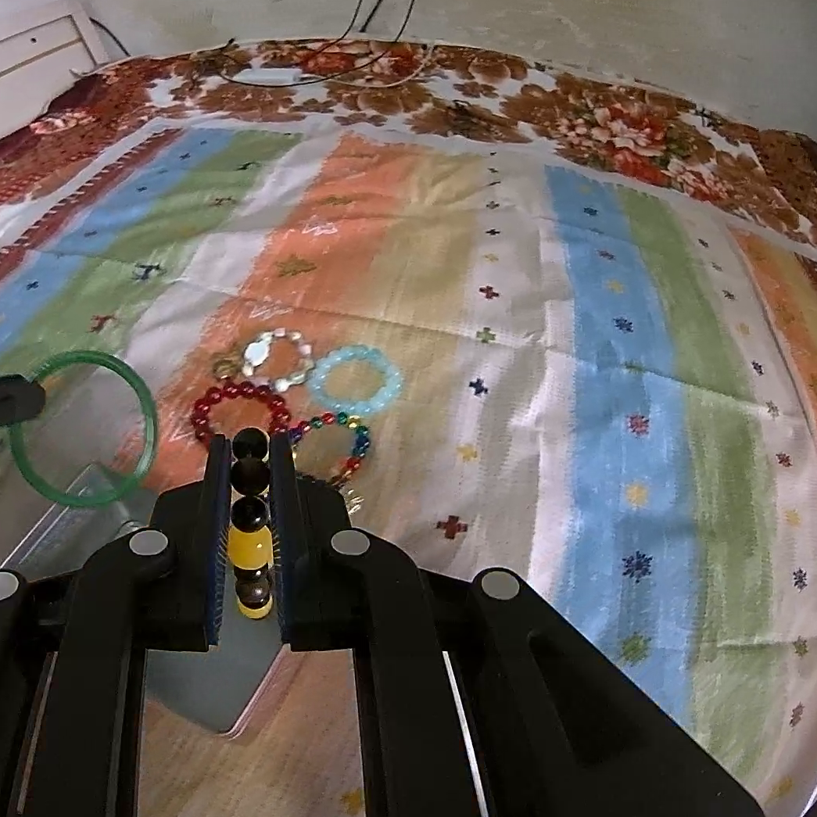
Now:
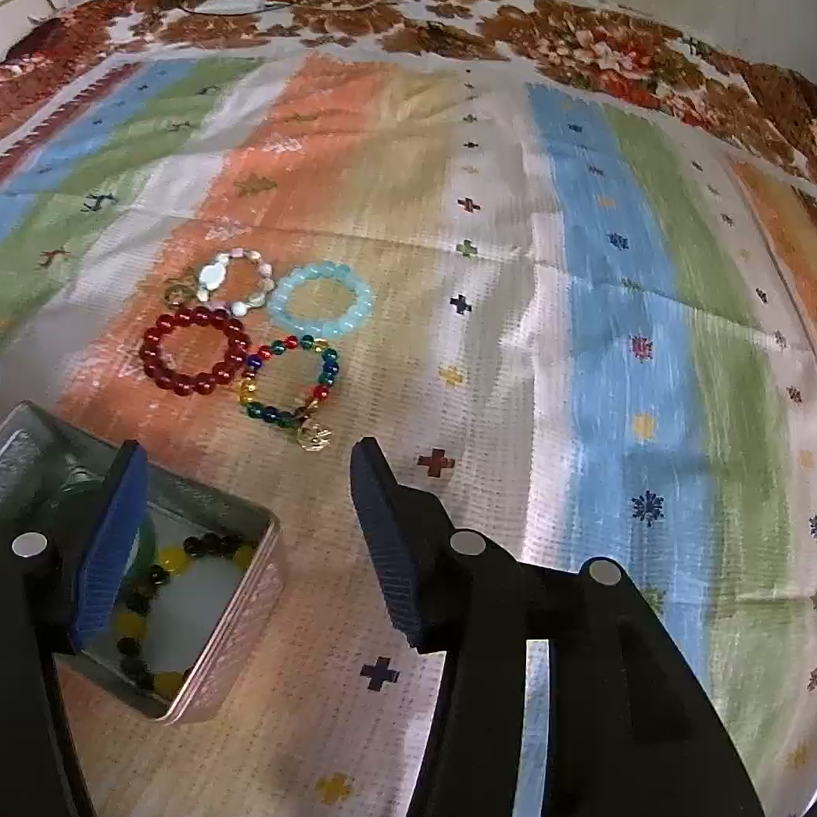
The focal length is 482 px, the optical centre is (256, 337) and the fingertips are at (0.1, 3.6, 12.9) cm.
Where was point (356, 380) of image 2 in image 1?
[384, 454]
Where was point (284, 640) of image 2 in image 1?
[316, 677]
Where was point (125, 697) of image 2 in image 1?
[185, 716]
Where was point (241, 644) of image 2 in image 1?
[280, 679]
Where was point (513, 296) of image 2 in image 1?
[525, 380]
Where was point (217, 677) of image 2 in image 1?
[261, 706]
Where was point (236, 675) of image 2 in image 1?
[274, 706]
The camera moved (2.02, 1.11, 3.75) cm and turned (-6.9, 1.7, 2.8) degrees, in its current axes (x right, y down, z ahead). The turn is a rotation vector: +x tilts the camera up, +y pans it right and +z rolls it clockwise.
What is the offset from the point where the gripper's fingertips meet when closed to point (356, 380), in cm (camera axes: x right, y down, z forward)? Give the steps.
Same point in image 1: (384, 454)
Lens distortion: too large to triangulate
Estimated depth ~ 27.7 cm
Right of the camera = (x - centre x) * depth / focal length = (356 - 256) * 27.7 / 482 = 5.7 cm
Down from the camera = (y - centre y) * depth / focal length = (380 - 337) * 27.7 / 482 = 2.5 cm
From the fingertips = (right, down, depth) - fingertips = (5.7, 2.5, 27.7) - (0.1, 3.6, 12.9) = (5.6, -1.1, 14.8) cm
Between the fingers? no
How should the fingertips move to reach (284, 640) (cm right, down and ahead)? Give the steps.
Same point in image 1: (316, 677)
Lens distortion: too large to triangulate
Estimated depth ~ 18.6 cm
Right of the camera ~ 1.2 cm
Down from the camera ~ 13.7 cm
From the fingertips = (right, down, depth) - fingertips = (1.2, 13.7, 18.6) - (0.1, 3.6, 12.9) = (1.1, 10.1, 5.7) cm
Between the fingers? no
